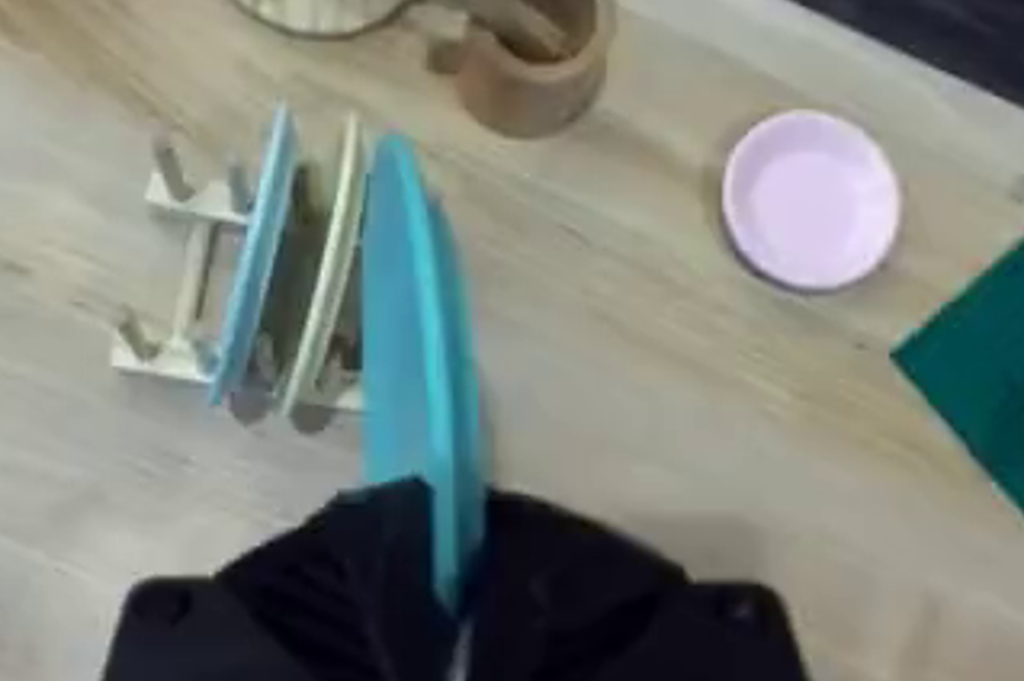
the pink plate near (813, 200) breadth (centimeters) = 7.7
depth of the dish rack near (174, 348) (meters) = 0.471
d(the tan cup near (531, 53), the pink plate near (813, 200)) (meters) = 0.141
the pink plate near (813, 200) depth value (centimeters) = 51.2
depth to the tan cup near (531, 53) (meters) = 0.479
